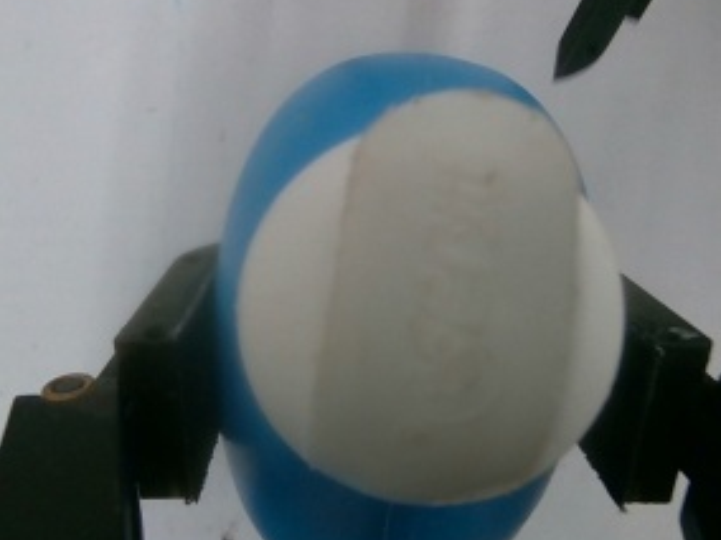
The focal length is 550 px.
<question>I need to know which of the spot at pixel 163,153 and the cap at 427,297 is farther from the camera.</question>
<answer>The spot at pixel 163,153.</answer>
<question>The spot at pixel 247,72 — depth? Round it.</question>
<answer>~0.28 meters.</answer>
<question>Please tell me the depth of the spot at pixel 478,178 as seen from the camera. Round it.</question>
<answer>~0.06 meters.</answer>
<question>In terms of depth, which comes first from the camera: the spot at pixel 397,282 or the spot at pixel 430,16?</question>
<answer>The spot at pixel 397,282.</answer>
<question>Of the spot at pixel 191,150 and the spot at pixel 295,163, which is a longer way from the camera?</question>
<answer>The spot at pixel 191,150.</answer>
